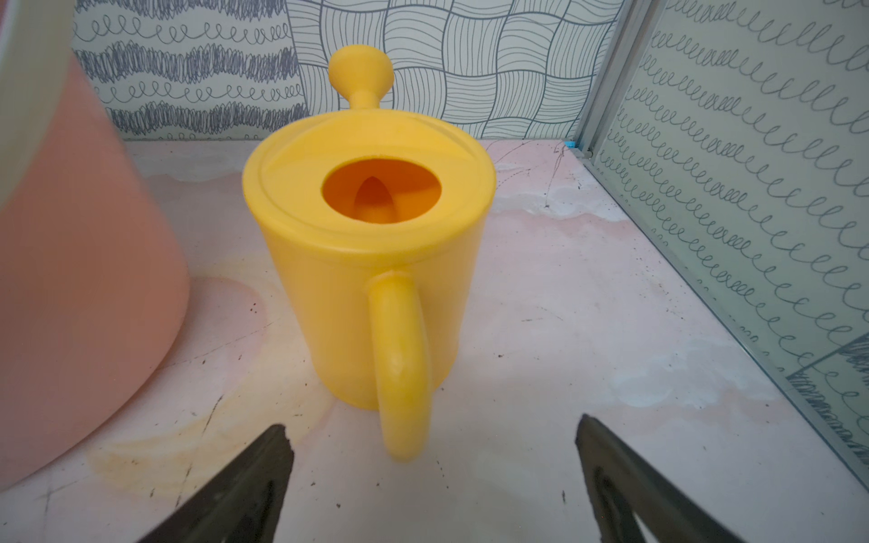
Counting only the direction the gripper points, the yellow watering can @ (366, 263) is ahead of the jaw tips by 0.018 m.
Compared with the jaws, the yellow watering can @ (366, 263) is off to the left.
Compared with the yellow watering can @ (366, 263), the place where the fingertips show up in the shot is lower.
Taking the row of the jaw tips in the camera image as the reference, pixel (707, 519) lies below it.
